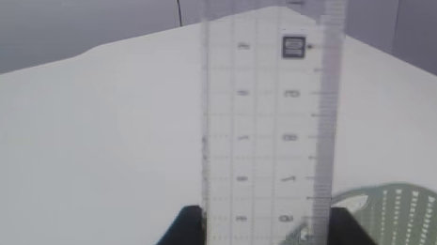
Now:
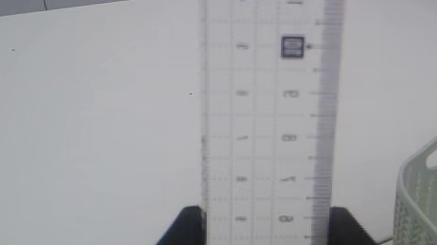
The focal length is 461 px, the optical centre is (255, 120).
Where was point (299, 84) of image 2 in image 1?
moved
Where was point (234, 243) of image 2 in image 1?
moved
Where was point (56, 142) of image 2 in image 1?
out of view
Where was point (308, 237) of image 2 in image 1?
moved
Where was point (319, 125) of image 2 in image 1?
moved
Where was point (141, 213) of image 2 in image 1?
out of view
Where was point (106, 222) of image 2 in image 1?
out of view
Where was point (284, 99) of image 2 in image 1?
moved
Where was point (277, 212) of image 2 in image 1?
moved
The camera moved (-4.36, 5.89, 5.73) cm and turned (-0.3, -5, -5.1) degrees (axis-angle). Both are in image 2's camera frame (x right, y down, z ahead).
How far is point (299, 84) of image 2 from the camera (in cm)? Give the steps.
In image 1: it moved, so can't triangulate
Estimated depth: about 10.2 cm
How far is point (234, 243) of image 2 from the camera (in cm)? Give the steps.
In image 1: it moved, so can't triangulate
Estimated depth: about 11.2 cm
